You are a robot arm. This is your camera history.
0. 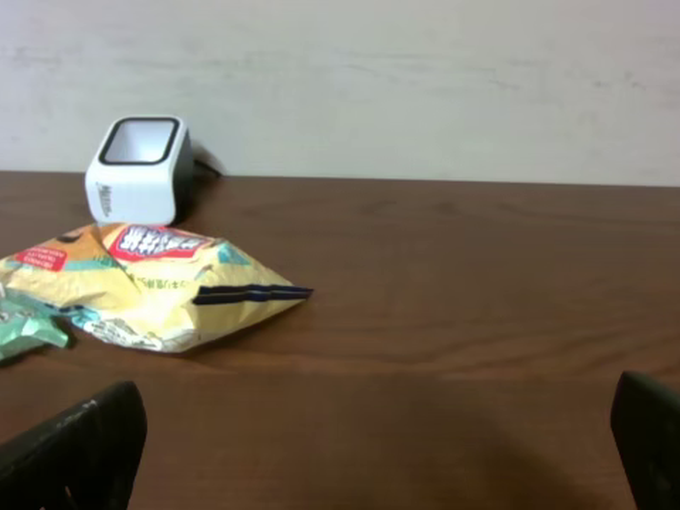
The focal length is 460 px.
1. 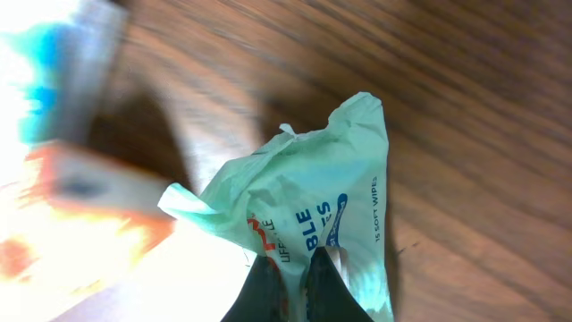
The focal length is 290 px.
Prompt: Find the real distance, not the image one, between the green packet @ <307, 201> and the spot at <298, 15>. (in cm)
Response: 7.3cm

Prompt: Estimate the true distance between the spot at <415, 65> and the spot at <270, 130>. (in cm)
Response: 6.5cm

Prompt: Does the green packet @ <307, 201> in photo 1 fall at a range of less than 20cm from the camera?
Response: Yes

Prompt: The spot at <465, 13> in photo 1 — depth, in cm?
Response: 11.3cm

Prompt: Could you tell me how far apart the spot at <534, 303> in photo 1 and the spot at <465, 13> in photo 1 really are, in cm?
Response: 14.2cm

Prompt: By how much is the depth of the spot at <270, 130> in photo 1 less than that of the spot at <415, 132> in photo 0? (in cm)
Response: 45.2cm

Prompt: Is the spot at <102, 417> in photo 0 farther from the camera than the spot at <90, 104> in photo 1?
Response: No

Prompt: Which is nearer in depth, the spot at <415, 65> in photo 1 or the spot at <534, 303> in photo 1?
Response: The spot at <415, 65> in photo 1

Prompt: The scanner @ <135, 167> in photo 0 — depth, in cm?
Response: 48.1cm

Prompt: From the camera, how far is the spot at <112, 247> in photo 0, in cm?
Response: 35.9cm

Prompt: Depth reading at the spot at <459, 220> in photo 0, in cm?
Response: 51.1cm

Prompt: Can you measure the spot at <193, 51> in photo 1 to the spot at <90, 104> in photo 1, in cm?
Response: 5.0cm

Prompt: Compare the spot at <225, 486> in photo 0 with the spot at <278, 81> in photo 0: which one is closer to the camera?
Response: The spot at <225, 486> in photo 0

